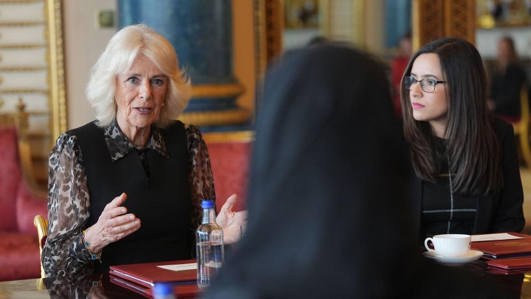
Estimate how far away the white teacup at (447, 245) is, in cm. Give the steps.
Edges: (424, 245), (470, 245)
True span ≈ 10.9 cm
Span in the image = 470 − 424 = 46 px
Focal length ≈ 1540 px
Distance = focal length × true span ÷ span in the image = 1540 × 10.9 ÷ 46 = 364.9 cm
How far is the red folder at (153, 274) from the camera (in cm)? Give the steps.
Edges: (109, 273), (196, 266)
True span ≈ 19.8 cm
Span in the image = √((196 − 109)² + (273 − 266)²) = 87 px
Distance = focal length × true span ÷ span in the image = 1540 × 19.8 ÷ 87 = 350.5 cm
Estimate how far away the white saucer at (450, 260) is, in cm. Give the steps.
Edges: (425, 256), (483, 254)
True span ≈ 13.7 cm
Span in the image = √((483 − 425)² + (256 − 254)²) = 58 px
Distance = focal length × true span ÷ span in the image = 1540 × 13.7 ÷ 58 = 363.8 cm
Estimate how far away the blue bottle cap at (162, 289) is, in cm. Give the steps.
Edges: (152, 290), (173, 290)
True span ≈ 2.3 cm
Span in the image = 173 − 152 = 21 px
Distance = focal length × true span ÷ span in the image = 1540 × 2.3 ÷ 21 = 168.7 cm
